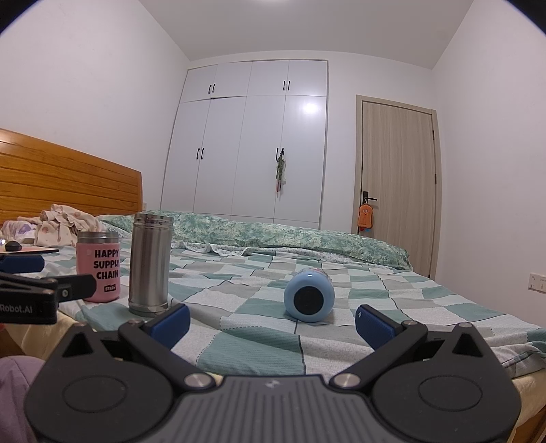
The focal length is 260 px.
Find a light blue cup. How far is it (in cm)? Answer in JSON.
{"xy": [310, 297], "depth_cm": 37.5}
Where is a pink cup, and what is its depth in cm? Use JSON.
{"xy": [97, 249], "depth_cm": 32.1}
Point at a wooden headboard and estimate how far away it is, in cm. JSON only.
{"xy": [86, 182], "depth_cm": 142.6}
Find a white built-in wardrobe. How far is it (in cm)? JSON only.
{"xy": [241, 112], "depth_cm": 240.2}
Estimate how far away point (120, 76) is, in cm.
152.3
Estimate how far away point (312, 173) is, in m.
2.32
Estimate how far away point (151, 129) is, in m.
2.17
